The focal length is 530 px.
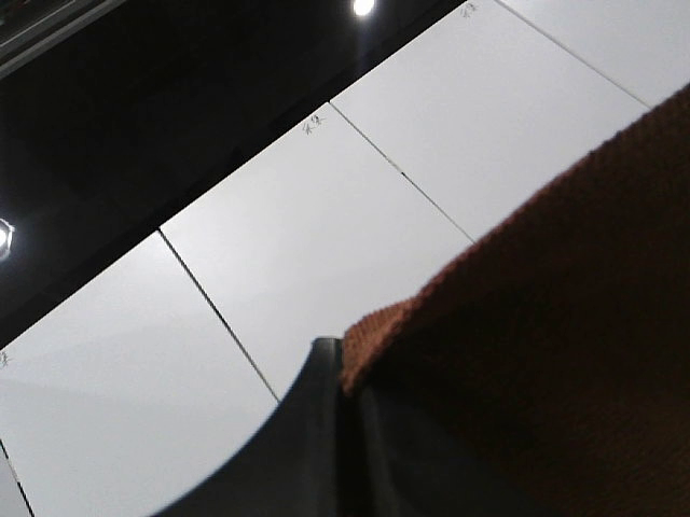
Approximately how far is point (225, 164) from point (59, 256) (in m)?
0.766

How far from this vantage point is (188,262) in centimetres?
81.3

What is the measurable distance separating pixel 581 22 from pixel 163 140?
180.5 cm

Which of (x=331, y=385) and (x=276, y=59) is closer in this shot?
(x=331, y=385)

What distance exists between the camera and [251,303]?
765 mm

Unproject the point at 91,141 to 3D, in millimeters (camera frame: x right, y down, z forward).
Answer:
(-1010, -375, 2152)

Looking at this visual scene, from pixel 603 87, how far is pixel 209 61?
5.888 feet

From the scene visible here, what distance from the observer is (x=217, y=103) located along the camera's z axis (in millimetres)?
2328

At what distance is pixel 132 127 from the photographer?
2.214 metres

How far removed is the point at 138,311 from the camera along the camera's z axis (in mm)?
787

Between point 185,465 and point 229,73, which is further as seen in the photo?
point 229,73

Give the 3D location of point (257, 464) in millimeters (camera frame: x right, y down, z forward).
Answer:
(-11, 30, 70)

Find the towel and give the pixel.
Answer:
(561, 357)

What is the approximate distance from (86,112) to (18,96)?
0.231 metres

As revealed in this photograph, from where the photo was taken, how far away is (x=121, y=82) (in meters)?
2.137

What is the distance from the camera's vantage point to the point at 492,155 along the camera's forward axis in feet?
2.677

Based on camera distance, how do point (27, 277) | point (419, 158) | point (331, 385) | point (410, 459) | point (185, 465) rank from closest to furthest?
point (410, 459) < point (331, 385) < point (185, 465) < point (419, 158) < point (27, 277)

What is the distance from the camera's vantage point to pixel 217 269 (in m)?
0.797
